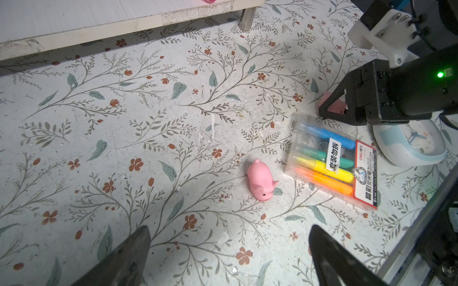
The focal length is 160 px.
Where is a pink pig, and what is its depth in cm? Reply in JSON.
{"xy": [263, 184], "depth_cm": 19.8}
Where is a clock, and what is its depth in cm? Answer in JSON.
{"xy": [411, 143], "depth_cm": 25.6}
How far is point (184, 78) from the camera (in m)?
0.264
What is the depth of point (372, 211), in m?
0.239
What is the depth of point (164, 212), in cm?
19.1
